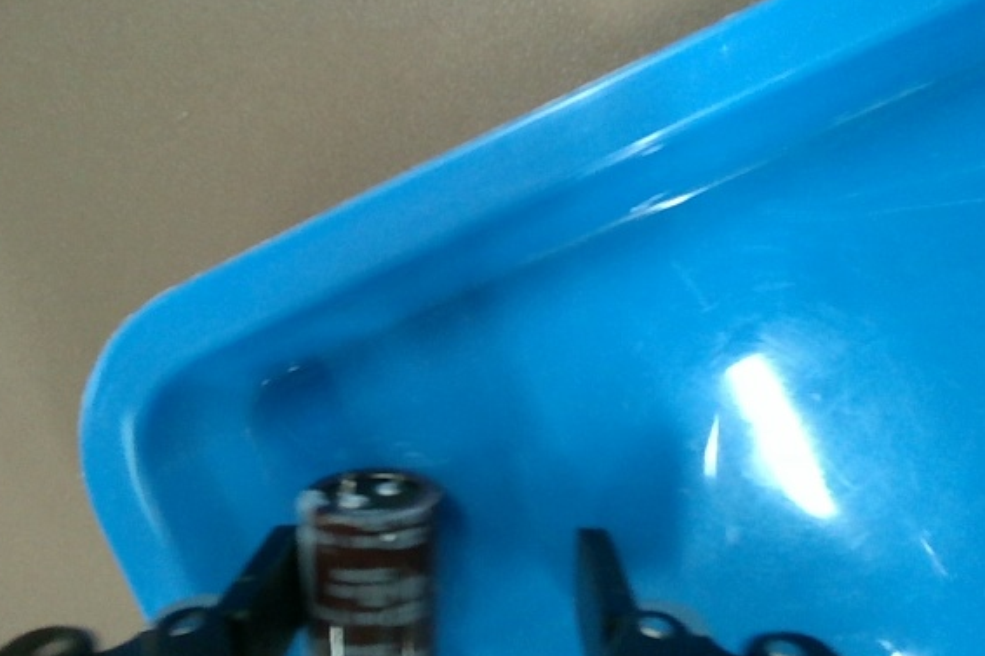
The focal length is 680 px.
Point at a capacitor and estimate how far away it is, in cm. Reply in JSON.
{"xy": [368, 522], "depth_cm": 13.2}
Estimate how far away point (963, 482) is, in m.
0.14
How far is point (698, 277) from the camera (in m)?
0.14
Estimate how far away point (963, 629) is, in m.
0.14
